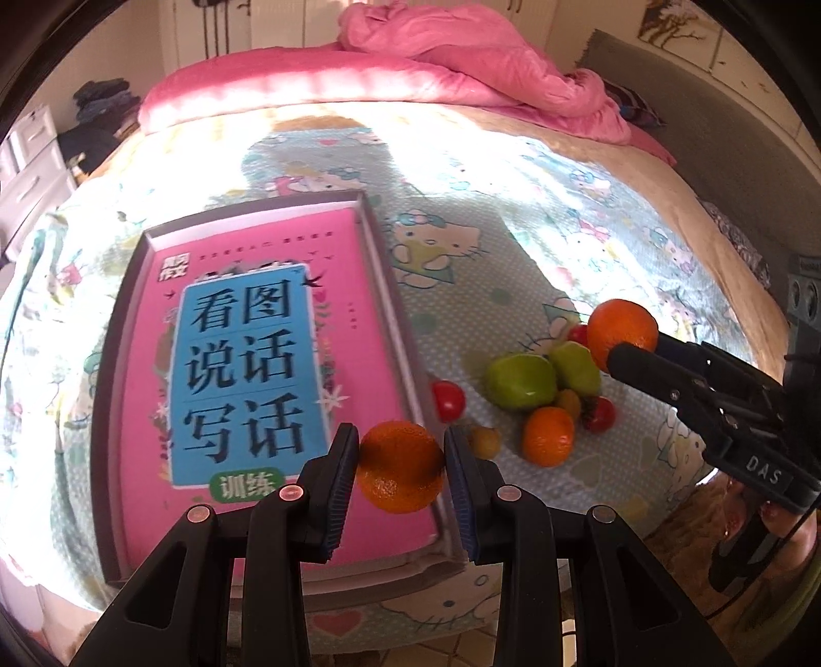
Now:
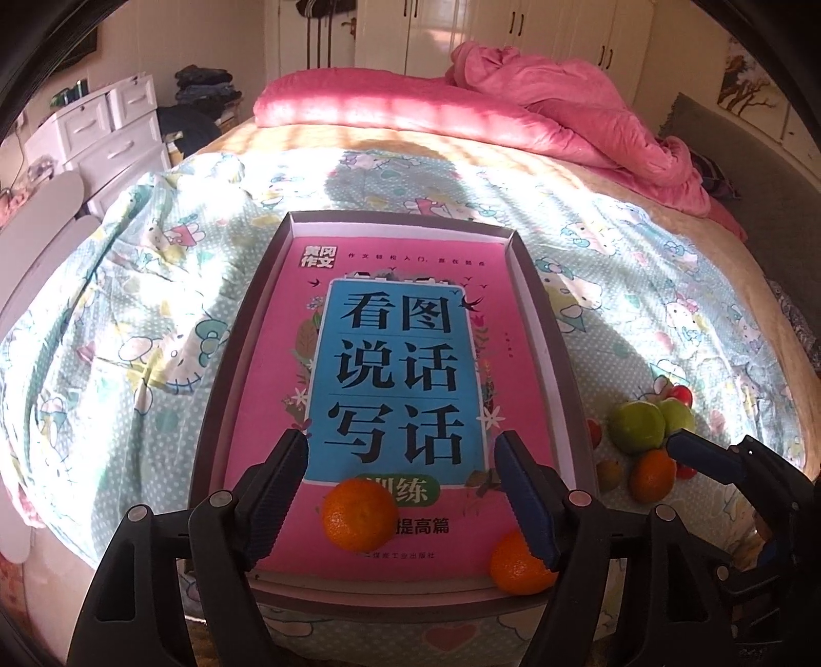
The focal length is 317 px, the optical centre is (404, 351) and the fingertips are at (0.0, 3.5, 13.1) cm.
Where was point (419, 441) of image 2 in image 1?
[261, 435]
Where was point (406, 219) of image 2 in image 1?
[255, 206]
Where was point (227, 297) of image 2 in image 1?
[103, 328]
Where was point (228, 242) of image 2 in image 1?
[101, 273]
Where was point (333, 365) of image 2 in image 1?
[185, 373]
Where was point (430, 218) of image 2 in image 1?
[281, 197]
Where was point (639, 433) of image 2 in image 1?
[520, 390]
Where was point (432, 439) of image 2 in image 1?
[272, 431]
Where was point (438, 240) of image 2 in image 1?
[284, 220]
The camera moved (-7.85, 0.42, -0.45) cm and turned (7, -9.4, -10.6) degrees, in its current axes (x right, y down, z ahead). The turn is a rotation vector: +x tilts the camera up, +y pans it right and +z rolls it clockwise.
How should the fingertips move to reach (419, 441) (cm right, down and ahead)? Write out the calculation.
Same point in image 1: (261, 435)
Lens distortion: too large to triangulate
Depth ≈ 18.9 cm
Right of the camera ≈ 1.0 cm
Down from the camera ≈ 5.5 cm
From the fingertips = (right, down, depth) - fingertips = (1.0, 5.5, 18.9) - (0.0, 3.5, 13.1) = (1.0, 2.0, 5.8) cm
Between the fingers? no
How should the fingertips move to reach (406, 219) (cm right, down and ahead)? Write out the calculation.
Same point in image 1: (255, 206)
Lens distortion: too large to triangulate
Depth ≈ 28.3 cm
Right of the camera ≈ 0.2 cm
Down from the camera ≈ -12.5 cm
From the fingertips = (right, down, depth) - fingertips = (0.2, -12.5, 28.3) - (0.0, 3.5, 13.1) = (0.2, -16.0, 15.2) cm
Between the fingers? no
